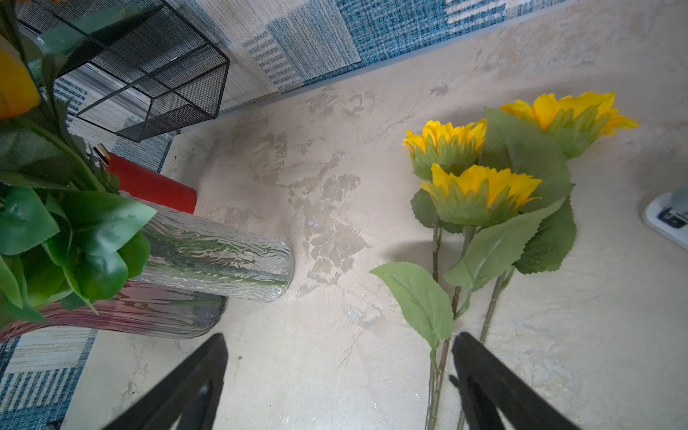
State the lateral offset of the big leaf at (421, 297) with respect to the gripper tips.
right by 7.4 cm
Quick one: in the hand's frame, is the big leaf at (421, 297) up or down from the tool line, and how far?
down by 7.8 cm
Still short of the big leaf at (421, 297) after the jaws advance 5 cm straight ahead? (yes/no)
yes
